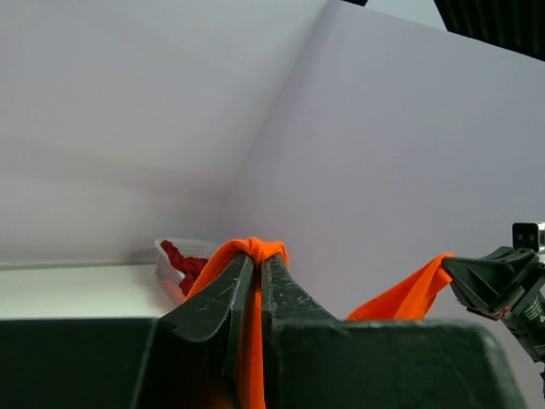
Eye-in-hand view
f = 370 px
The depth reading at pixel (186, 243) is 1124 millimeters.
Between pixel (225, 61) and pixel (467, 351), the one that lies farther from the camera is pixel (225, 61).
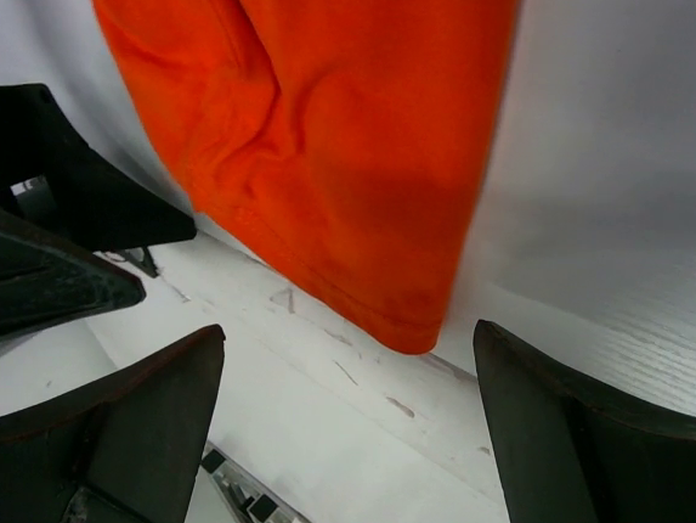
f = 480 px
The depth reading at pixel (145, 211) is 290 millimeters.
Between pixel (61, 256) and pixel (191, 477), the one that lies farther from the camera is pixel (61, 256).
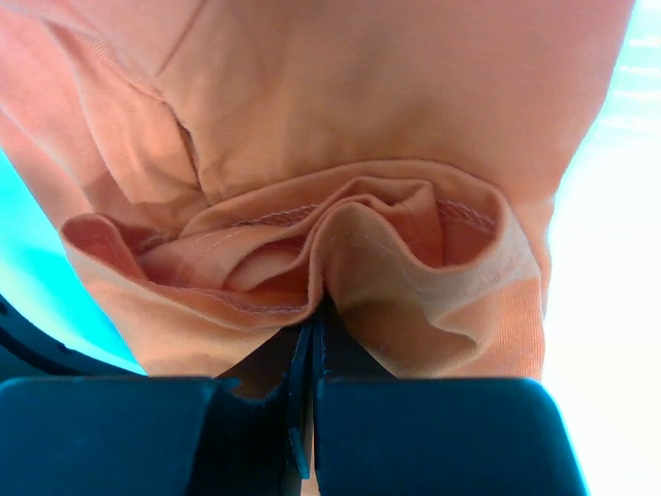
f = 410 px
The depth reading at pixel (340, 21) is 99 millimeters.
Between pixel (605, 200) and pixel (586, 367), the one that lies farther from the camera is pixel (586, 367).
